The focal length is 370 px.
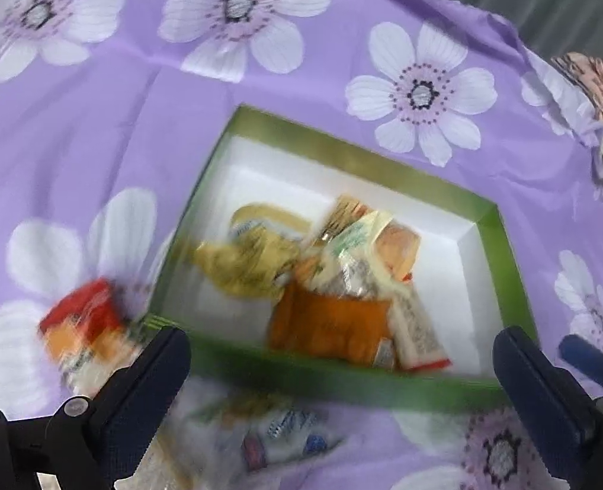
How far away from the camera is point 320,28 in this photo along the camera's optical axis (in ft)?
1.377

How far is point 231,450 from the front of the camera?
0.193m

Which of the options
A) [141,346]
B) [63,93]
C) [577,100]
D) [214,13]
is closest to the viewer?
[141,346]

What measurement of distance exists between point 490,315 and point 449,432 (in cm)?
11.5

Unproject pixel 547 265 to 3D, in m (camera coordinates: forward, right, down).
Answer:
(0.406, 0.324, 0.033)

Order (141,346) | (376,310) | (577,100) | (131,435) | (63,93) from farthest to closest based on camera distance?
1. (577,100)
2. (63,93)
3. (376,310)
4. (141,346)
5. (131,435)

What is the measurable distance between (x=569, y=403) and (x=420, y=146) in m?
0.462

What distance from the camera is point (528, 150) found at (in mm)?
496

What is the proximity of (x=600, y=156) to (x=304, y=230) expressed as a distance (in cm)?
67.9

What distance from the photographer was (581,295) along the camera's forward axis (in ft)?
1.334

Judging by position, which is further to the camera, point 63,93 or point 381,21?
point 381,21

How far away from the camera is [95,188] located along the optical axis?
0.259 m

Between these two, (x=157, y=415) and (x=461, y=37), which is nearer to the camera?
(x=157, y=415)

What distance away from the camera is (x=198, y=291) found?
0.247 m

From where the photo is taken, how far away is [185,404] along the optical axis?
0.662 ft

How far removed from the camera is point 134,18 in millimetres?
374

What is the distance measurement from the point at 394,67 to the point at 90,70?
402 millimetres

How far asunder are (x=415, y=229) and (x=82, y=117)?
1.158 feet

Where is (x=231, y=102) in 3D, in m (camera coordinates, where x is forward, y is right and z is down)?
(0.390, -0.083, -0.161)

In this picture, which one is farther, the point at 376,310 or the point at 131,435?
the point at 376,310

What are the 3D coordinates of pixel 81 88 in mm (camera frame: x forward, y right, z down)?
(308, -237, -157)

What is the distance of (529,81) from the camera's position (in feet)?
1.544

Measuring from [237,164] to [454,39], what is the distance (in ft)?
1.269
